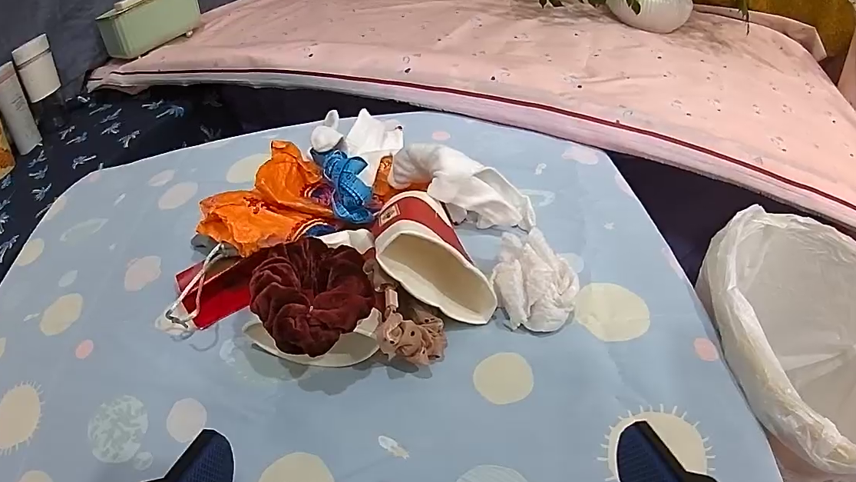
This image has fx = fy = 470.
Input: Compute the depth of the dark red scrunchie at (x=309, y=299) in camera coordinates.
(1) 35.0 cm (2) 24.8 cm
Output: 2
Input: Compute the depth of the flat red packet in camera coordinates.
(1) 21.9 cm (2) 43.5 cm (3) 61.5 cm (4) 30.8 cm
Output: 4
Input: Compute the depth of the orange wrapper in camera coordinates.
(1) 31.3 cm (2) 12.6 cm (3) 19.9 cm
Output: 1
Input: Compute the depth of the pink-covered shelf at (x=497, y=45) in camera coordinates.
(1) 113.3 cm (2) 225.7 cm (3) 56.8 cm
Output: 3
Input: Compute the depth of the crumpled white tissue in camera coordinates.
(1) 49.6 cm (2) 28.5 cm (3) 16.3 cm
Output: 2
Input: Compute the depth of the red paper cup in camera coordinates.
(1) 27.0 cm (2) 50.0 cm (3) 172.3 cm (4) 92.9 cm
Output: 1
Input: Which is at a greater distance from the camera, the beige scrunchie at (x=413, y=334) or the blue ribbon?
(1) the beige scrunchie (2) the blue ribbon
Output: 2
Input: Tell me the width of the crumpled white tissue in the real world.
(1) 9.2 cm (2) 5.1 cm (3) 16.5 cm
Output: 2
